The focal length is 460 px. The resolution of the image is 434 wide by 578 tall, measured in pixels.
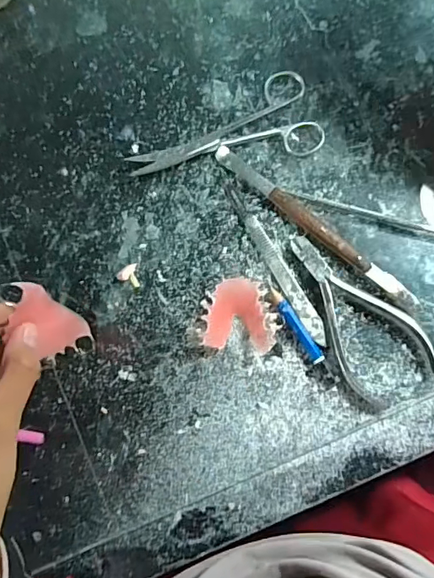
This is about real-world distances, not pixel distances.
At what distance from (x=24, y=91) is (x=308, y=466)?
343mm

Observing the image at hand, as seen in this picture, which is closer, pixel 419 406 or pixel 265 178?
pixel 419 406

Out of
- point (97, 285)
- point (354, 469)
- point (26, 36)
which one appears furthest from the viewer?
point (26, 36)

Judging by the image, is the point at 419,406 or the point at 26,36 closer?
the point at 419,406

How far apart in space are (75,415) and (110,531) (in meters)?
0.080

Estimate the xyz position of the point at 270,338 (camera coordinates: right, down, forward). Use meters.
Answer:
(0.034, 0.032, 0.293)

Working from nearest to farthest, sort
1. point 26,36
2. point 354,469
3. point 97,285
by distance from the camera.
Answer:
point 354,469, point 97,285, point 26,36

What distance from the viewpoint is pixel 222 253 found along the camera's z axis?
32.2 centimetres

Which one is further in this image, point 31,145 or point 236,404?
point 31,145

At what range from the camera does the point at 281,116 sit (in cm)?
33.4

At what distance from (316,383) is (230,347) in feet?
0.202

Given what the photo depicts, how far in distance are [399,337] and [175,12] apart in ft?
0.959

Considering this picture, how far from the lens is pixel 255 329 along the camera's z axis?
0.304 meters

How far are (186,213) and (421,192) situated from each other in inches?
6.42

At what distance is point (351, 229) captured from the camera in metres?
0.319

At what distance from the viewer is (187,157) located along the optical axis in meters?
0.334

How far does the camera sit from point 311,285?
1.021ft

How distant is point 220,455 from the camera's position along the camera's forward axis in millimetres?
300

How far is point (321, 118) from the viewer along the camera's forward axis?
0.332 m

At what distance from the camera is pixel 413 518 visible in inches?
11.45

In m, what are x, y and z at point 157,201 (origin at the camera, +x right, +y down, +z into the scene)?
(-0.043, -0.063, 0.333)

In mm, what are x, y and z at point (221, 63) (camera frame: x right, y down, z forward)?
(3, -167, 345)

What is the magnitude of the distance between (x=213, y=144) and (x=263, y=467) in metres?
0.225
